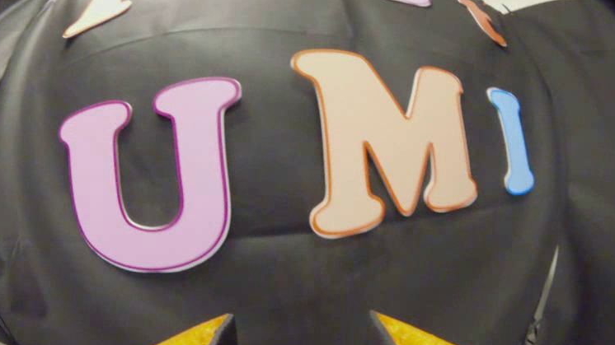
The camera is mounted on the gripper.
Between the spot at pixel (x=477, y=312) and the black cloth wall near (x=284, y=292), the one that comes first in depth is the black cloth wall near (x=284, y=292).
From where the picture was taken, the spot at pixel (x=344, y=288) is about 38 cm away.
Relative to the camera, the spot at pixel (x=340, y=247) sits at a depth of 38 cm.
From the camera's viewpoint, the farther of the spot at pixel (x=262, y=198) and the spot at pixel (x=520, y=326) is the spot at pixel (x=520, y=326).
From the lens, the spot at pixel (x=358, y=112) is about 41 cm away.
